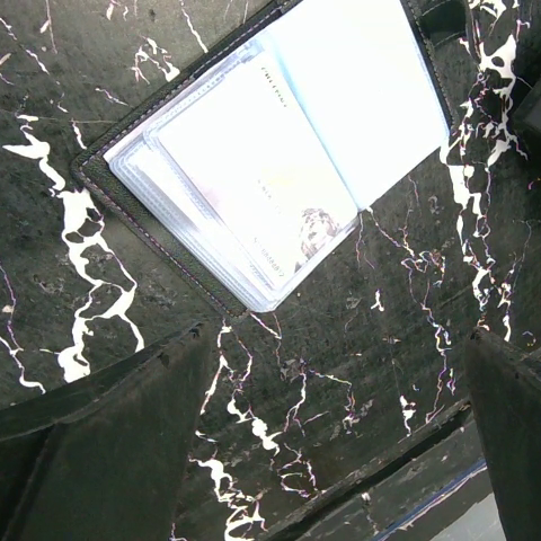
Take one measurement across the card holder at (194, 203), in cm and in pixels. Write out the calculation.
Real size ≈ 9.6 cm
Edge pixels: (208, 54), (360, 209)
Size in the image = √((360 − 208)² + (209 − 54)²) = 217 px
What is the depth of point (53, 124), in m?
0.171
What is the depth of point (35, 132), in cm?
17.0
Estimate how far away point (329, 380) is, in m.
0.297
